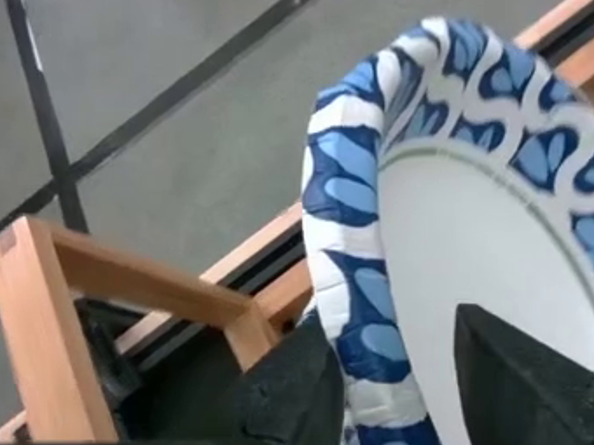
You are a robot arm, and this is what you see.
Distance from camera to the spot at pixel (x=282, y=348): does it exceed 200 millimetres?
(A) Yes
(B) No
B
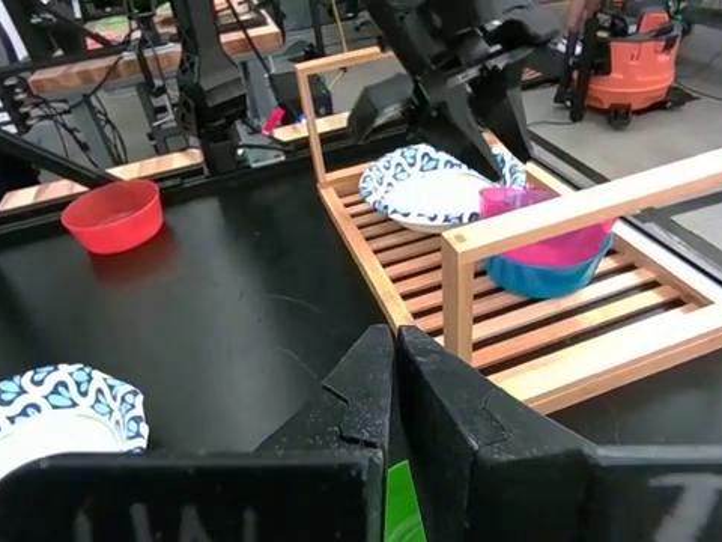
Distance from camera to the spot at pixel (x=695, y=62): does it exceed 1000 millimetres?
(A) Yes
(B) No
A
